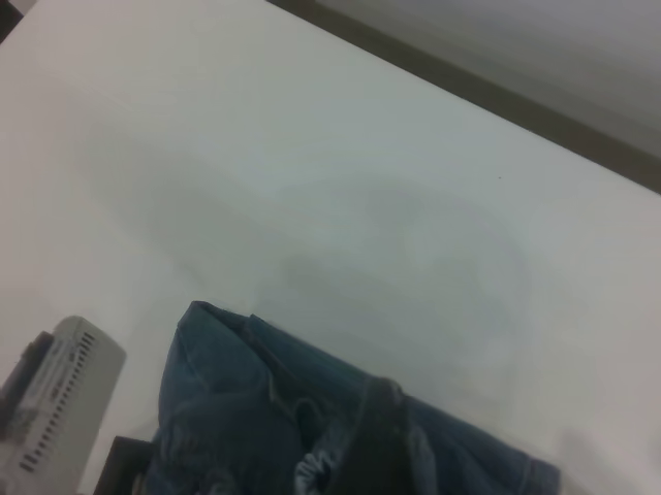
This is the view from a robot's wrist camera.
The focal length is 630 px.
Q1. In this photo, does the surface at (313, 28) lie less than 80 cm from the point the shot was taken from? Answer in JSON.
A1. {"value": true}

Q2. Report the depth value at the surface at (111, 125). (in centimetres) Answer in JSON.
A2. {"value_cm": 59.6}

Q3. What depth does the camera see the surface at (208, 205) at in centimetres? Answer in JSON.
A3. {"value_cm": 52.1}

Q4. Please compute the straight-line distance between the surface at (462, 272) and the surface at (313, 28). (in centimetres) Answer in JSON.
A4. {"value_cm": 26.4}

